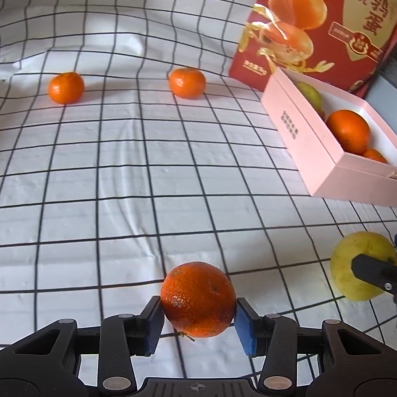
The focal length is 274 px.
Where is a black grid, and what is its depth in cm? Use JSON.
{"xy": [86, 187], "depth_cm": 22.3}
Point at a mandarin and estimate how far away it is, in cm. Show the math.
Position in the image: (197, 299)
Opposite edges: (184, 263), (214, 336)
Size in the image = √((214 − 184)² + (336 − 263)²) = 79 px
Physical size ≈ 4.2 cm
Depth = focal length × physical size ÷ size in the image = 274 × 4.2 ÷ 79 = 14.6 cm
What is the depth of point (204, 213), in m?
0.236
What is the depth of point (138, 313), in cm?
17.7
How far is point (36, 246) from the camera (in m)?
0.184
